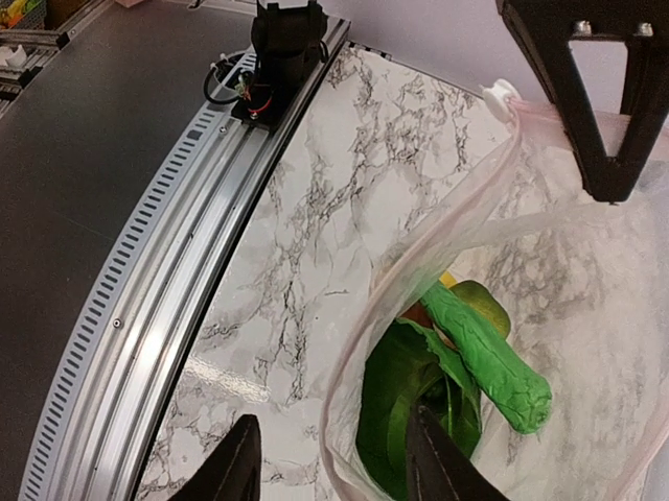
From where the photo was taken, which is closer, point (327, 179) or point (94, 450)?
point (94, 450)

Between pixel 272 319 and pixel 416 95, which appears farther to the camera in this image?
pixel 416 95

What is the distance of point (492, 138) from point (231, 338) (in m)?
0.483

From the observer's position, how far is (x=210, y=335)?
35.2 cm

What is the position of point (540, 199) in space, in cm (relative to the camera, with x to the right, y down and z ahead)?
(33.1, -7.4, 48.6)

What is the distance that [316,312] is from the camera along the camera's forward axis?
0.377 m

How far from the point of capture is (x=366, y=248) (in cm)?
41.3

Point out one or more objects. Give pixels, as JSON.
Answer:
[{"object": "yellow fruit", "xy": [452, 282]}, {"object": "green vegetable", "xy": [486, 360]}]

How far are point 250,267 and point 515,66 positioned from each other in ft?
1.893

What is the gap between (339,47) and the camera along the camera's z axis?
560mm

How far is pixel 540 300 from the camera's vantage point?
42.1 centimetres

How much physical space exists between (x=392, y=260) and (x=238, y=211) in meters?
0.187

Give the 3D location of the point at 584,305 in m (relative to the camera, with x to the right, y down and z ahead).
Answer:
(0.378, 0.084, 0.429)

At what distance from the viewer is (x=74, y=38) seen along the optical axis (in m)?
0.501

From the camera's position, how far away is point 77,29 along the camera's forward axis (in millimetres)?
511

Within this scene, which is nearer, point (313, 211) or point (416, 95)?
point (313, 211)

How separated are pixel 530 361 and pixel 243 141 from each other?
46.2 centimetres

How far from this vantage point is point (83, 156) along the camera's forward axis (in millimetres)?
409
